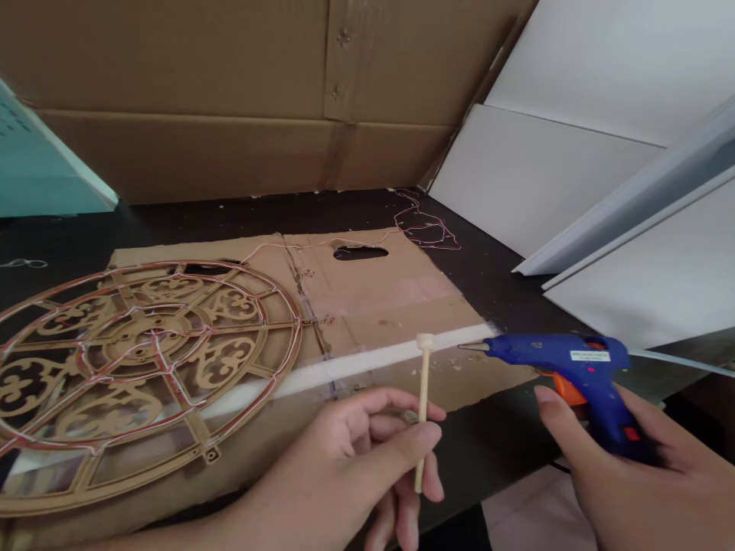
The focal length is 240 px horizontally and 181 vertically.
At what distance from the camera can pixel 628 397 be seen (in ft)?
0.60

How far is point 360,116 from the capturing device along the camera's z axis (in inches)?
15.16

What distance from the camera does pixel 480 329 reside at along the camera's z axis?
0.30 metres

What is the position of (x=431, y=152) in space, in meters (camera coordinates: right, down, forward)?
(0.134, -0.348, 0.529)

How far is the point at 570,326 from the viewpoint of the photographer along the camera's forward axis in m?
0.34

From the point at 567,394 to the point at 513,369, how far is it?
0.07m

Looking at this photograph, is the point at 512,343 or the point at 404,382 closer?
the point at 512,343

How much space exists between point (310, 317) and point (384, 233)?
0.798ft

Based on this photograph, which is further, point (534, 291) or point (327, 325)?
point (534, 291)

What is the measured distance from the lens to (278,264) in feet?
1.04

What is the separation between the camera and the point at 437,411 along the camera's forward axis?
17.4cm

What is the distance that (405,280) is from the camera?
339 mm

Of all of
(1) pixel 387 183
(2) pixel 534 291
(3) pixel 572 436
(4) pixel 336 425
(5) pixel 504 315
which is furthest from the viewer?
(1) pixel 387 183

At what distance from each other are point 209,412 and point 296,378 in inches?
2.76

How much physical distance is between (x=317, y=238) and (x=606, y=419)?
0.39 metres

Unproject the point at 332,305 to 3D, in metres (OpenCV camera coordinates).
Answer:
(-0.042, 0.046, 0.282)

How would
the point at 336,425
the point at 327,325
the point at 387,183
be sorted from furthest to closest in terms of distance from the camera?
the point at 387,183, the point at 327,325, the point at 336,425

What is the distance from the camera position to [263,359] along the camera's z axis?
224 mm

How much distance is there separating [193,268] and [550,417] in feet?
1.28

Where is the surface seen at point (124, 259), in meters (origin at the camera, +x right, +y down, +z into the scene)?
(-0.296, -0.027, 0.285)

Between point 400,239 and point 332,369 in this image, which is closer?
point 332,369

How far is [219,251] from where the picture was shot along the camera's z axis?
0.32 meters

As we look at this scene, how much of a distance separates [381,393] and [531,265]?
1.126 feet
